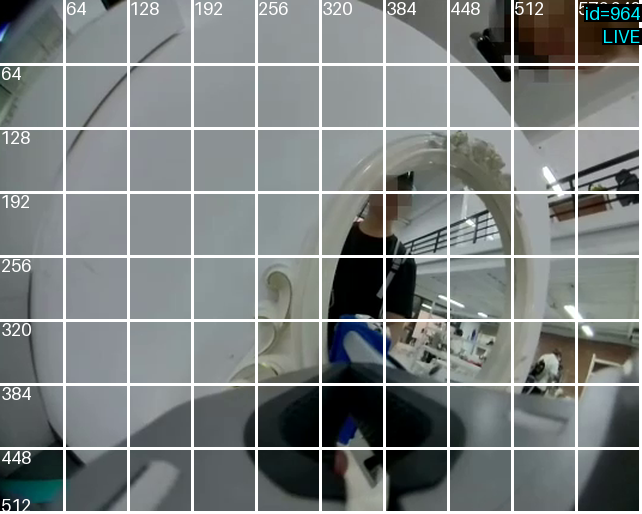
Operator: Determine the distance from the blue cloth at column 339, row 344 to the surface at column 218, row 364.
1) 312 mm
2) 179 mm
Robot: 2)
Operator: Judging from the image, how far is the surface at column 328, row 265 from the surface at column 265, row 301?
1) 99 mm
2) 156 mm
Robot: 1)
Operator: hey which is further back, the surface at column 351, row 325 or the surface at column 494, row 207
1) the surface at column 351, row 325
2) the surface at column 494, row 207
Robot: 2)
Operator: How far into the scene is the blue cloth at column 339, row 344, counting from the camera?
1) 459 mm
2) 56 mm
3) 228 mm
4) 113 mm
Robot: 3)
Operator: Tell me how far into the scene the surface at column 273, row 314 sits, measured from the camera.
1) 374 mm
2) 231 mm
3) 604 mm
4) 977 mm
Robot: 2)
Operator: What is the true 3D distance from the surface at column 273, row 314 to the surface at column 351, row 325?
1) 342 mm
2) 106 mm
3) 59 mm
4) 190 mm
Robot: 2)
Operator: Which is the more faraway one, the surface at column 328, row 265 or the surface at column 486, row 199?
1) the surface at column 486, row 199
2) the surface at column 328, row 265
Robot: 1)
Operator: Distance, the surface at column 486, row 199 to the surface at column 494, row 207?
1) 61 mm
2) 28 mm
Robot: 2)
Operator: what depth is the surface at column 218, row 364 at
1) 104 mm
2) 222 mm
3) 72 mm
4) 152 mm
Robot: 2)
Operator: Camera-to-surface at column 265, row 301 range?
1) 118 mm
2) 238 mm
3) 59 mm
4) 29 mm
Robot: 2)
